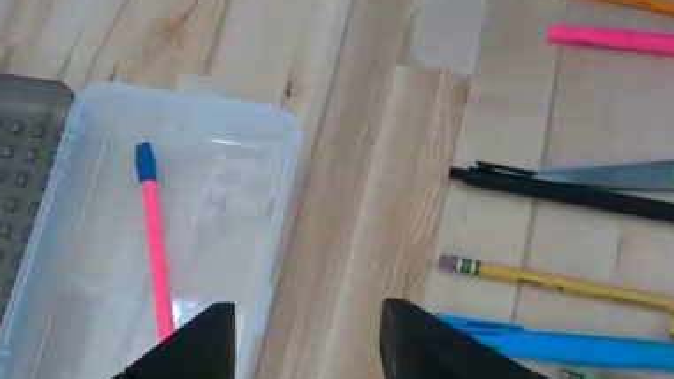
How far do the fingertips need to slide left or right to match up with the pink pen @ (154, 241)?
Something like 7.0 centimetres to the left.

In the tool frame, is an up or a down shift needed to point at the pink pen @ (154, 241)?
Move down.

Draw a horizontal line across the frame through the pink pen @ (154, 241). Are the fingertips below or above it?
The fingertips appear below the pink pen @ (154, 241) in the frame.

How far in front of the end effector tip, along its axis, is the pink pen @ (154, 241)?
The pink pen @ (154, 241) is 20.8 centimetres ahead.

